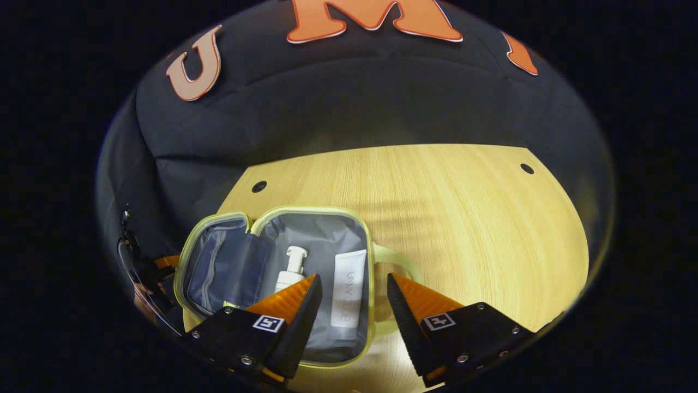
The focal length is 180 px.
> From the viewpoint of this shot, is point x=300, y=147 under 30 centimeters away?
No
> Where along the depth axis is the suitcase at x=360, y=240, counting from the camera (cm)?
Around 26.2 centimeters
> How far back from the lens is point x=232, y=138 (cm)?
Around 39.6 centimeters
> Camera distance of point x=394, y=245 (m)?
Around 0.286 meters
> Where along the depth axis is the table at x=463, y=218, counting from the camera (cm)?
Around 28.8 centimeters
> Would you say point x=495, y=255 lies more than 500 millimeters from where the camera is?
No
